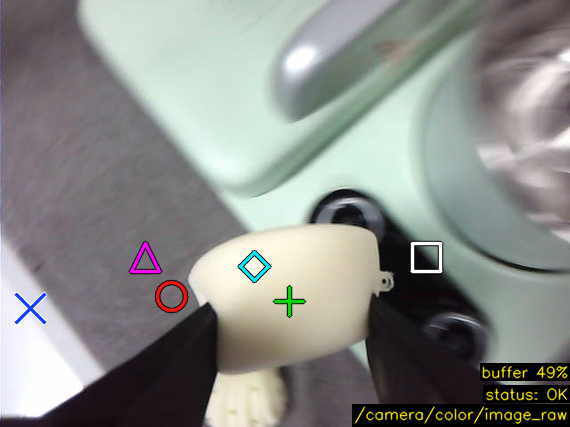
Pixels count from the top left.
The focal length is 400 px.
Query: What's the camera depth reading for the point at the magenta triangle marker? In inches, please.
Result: 11.7 inches
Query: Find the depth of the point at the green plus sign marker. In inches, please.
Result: 4.2 inches
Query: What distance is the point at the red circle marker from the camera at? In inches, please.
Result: 11.5 inches
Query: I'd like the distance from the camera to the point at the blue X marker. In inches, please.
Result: 11.7 inches
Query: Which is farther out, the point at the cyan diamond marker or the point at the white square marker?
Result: the point at the white square marker
